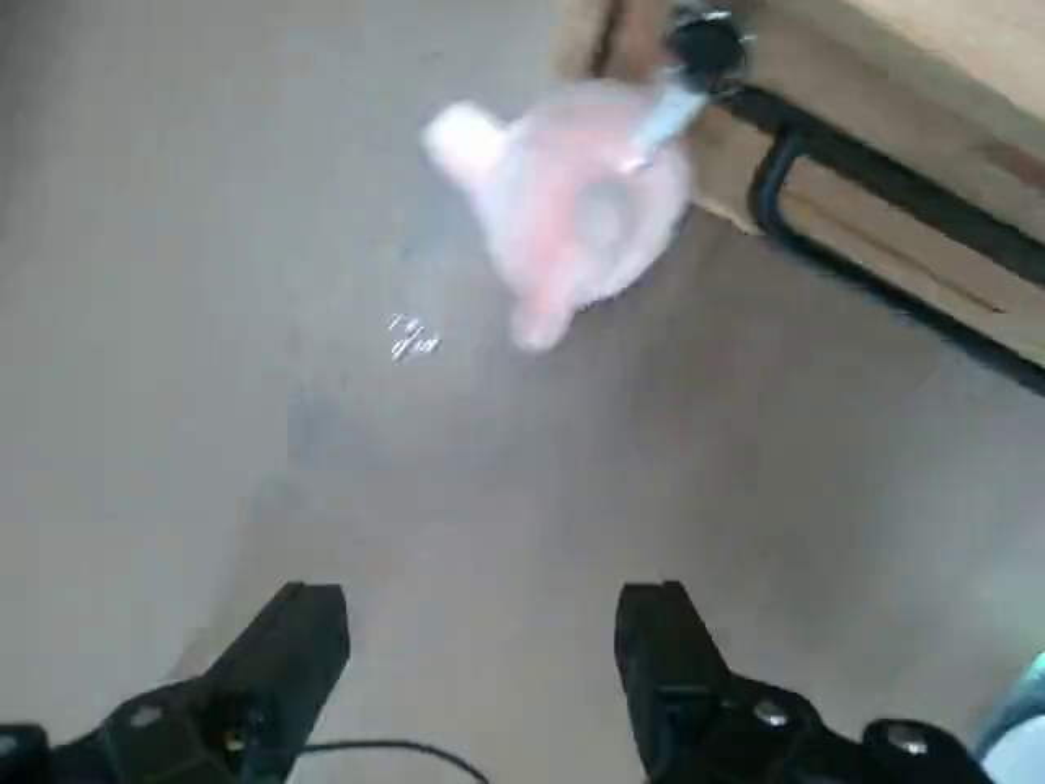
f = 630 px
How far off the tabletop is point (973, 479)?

0.0 cm

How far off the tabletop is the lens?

45.7 cm

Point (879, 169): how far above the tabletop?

25.7 cm

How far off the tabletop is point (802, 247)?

25.4 cm

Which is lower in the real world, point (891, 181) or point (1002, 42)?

Point (891, 181)

